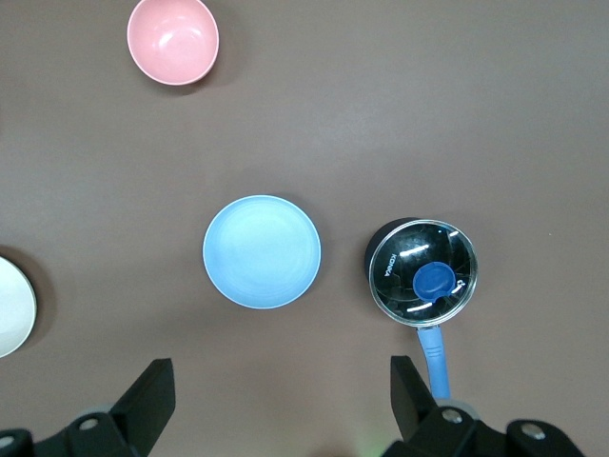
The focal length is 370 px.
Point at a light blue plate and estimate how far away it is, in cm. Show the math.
Position in the image: (261, 243)
Edges: (203, 252), (320, 252)
Apparent span = 320 - 203 = 117 px
True span: about 20.0 cm
Distance from the camera = focal length * true span / apparent span = 370 * 20.0 / 117 = 63.2 cm
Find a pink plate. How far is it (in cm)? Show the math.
Position in the image: (172, 33)
Edges: (127, 42), (218, 42)
Apparent span = 218 - 127 = 91 px
True span: about 13.6 cm
Distance from the camera = focal length * true span / apparent span = 370 * 13.6 / 91 = 55.3 cm
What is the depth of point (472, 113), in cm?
62.2
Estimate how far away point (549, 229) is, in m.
0.652
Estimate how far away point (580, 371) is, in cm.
69.1
